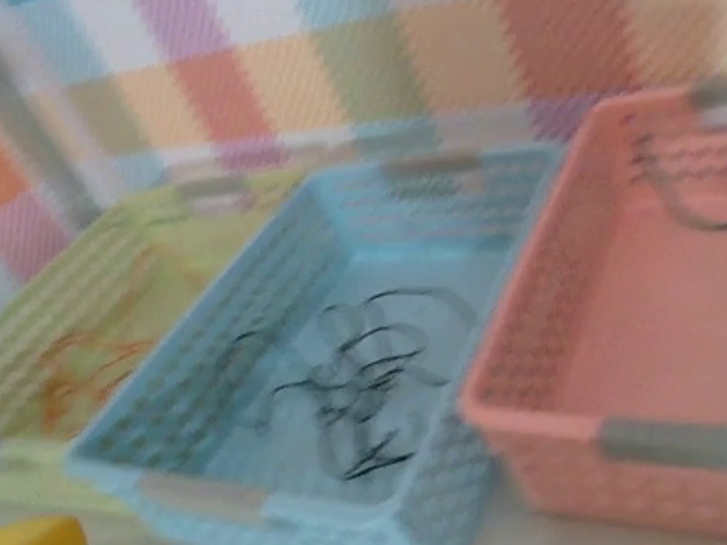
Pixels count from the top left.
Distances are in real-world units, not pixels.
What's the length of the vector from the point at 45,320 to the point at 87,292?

4.5 centimetres

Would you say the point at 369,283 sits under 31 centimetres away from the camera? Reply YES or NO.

NO

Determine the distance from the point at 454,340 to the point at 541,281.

10.0 centimetres

